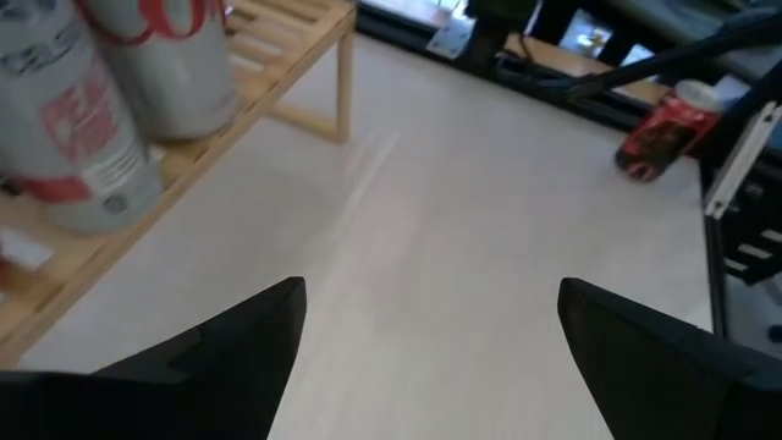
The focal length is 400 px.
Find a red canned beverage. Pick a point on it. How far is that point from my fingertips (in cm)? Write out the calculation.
Where the fingertips would meet: pixel (431, 293), depth ≈ 11.0 cm
Red canned beverage: pixel (682, 117), depth ≈ 45.0 cm
Ahead = object depth - fingertip depth = 45.0 - 11.0 = 34.0 cm
Right of the fingertips ≈ 32.1 cm
Down from the fingertips ≈ -14.1 cm
Distance = √(ahead² + right² + down²) = √(34.0² + 32.1² + (-14.1)²) = 48.8 cm
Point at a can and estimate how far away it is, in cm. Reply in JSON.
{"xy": [75, 158], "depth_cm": 16.4}
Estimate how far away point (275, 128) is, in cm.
50.0
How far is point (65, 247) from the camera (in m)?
0.20
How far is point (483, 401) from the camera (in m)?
0.35
